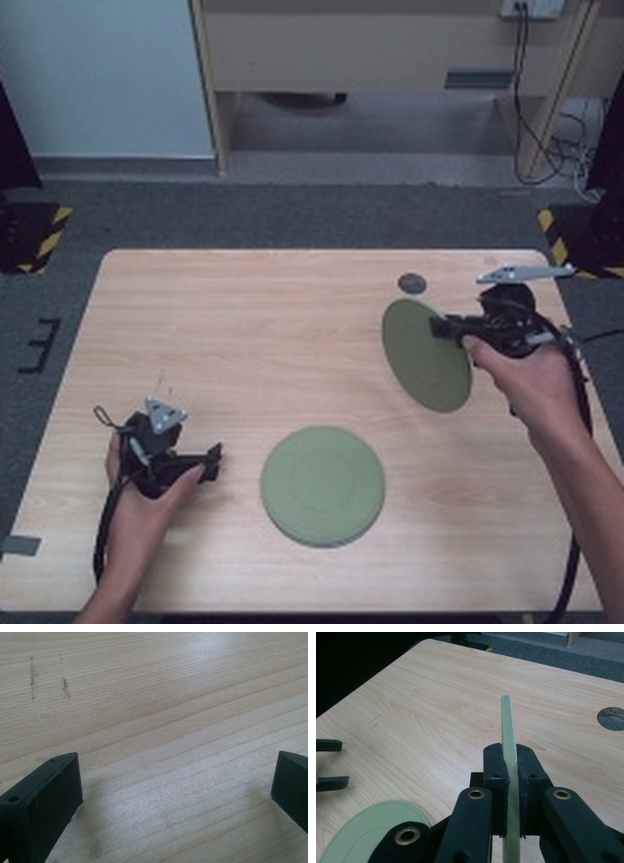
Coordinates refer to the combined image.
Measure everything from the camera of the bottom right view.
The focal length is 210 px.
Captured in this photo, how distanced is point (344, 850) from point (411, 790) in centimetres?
10.9

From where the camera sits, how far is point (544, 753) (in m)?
0.300

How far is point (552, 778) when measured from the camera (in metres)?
0.274

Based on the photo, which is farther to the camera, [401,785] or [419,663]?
[419,663]

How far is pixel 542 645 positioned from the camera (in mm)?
1444

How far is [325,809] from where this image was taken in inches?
13.82

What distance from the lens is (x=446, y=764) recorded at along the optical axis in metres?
0.337

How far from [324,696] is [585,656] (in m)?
1.399

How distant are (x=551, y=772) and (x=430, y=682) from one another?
339mm

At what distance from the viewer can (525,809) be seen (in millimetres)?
77

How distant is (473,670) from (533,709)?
184 mm

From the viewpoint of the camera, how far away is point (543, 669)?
1.345 feet

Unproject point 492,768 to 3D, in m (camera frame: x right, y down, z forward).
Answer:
(0.009, 0.009, 0.084)

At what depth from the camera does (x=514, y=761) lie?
9.1cm

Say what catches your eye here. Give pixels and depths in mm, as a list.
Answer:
- plate (508,757): 93 mm

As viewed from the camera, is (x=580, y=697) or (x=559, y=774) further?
(x=580, y=697)

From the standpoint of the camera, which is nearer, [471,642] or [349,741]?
[349,741]

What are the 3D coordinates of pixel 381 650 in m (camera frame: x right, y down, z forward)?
(-0.421, -0.462, 1.032)
